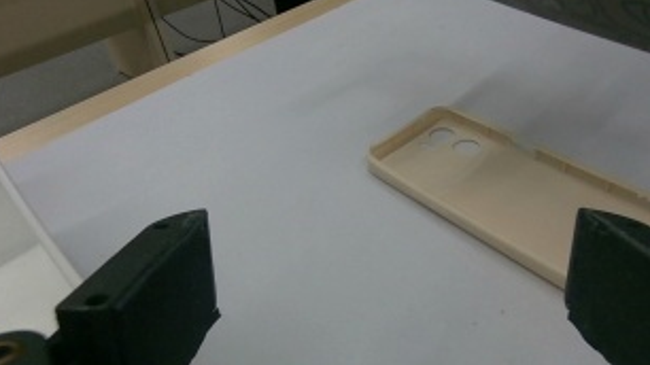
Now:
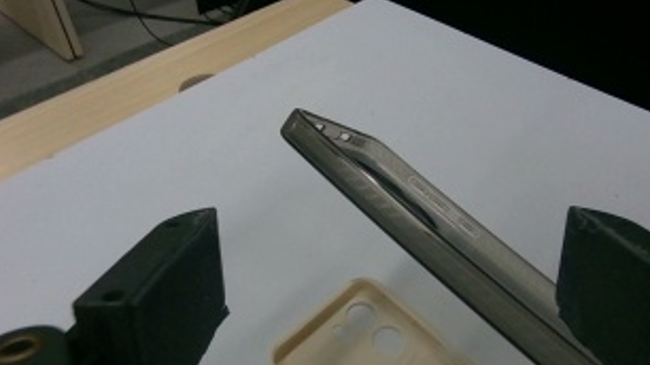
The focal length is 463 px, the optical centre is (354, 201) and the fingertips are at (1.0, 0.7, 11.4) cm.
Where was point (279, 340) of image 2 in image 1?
[374, 143]
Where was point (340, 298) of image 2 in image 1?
[424, 120]
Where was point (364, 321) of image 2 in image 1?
[445, 139]
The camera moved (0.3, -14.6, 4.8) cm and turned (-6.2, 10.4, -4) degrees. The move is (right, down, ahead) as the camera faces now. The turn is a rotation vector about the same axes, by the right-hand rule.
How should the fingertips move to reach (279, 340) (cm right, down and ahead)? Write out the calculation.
Same point in image 1: (374, 143)
Lens distortion: small
With the camera's turn undone = (374, 143) rotated by (6.2, -10.4, 4) degrees = (295, 89)
Disparity in y = 89 - 340 = -251 px
Pixels from centre = 89 - 201 = -112 px
Depth = (focal length * move down - pixels from centre * move ahead) / disparity = (463 * (-14.6) - (-112) * 4.8) / (-251) = (-6759.8 - (-537.6)) / (-251) = -6222.2 / (-251) = 24.8 cm
Right of the camera = (x - centre x) * depth / focal length = (279 - 354) * 24.8 / 463 = -4.0 cm
Down from the camera = (y - centre y) * depth / focal length = (340 - 201) * 24.8 / 463 = 7.4 cm
Offset = (right, down, depth) - fingertips = (-4.0, 7.4, 24.8) - (1.0, 0.7, 11.4) = (-5.0, 6.7, 13.4) cm
Is that point where the fingertips would close? no
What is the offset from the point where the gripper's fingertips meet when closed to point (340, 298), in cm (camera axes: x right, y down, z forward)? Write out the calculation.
Same point in image 1: (424, 120)
Lens distortion: small
With the camera's turn undone = (424, 120) rotated by (6.2, -10.4, 4) degrees = (347, 71)
Disparity in y = 71 - 298 = -227 px
Pixels from centre = 71 - 201 = -130 px
Depth = (focal length * move down - pixels from centre * move ahead) / disparity = (463 * (-14.6) - (-130) * 4.8) / (-227) = (-6759.8 - (-624)) / (-227) = -6135.8 / (-227) = 27.0 cm
Right of the camera = (x - centre x) * depth / focal length = (340 - 354) * 27.0 / 463 = -0.8 cm
Down from the camera = (y - centre y) * depth / focal length = (298 - 201) * 27.0 / 463 = 5.7 cm
Offset = (right, down, depth) - fingertips = (-0.8, 5.7, 27.0) - (1.0, 0.7, 11.4) = (-1.8, 5.0, 15.6) cm
Is that point where the fingertips would close? no
